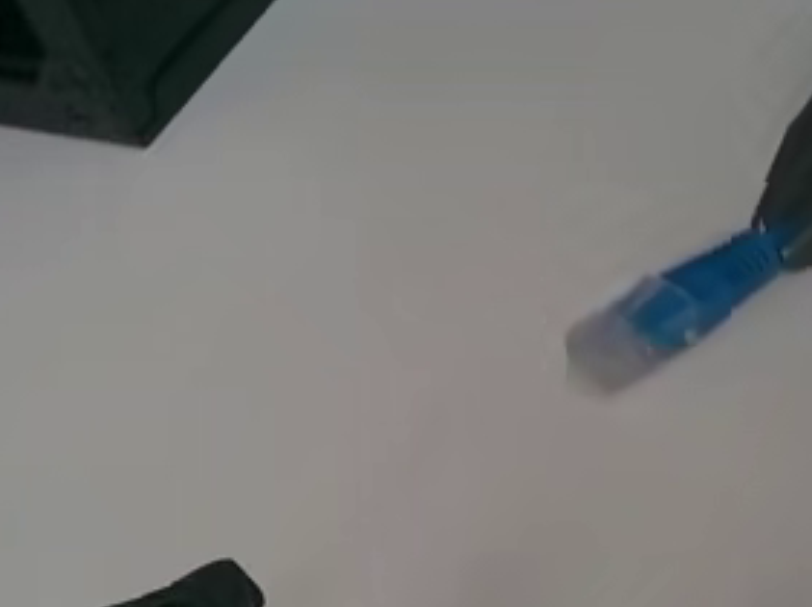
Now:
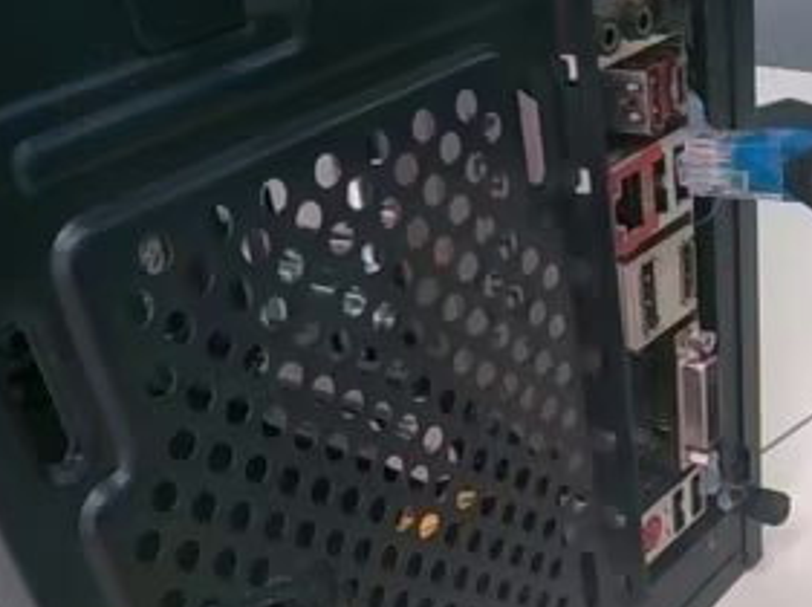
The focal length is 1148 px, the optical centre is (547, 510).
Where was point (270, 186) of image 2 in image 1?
out of view
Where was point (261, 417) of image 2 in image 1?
out of view
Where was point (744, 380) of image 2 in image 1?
out of view
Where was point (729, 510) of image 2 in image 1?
out of view
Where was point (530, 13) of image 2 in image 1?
out of view
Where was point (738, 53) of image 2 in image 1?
out of view
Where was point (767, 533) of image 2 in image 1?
out of view
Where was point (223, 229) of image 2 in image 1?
out of view
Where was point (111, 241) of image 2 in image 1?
out of view
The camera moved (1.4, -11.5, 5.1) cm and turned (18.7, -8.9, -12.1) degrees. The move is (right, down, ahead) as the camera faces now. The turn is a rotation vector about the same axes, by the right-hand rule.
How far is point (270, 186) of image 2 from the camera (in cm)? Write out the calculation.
Match in image 1: out of view, so can't triangulate
Depth by eye ≈ 15.8 cm
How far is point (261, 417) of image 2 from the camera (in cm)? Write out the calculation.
Match in image 1: out of view, so can't triangulate
Depth by eye ≈ 16.7 cm
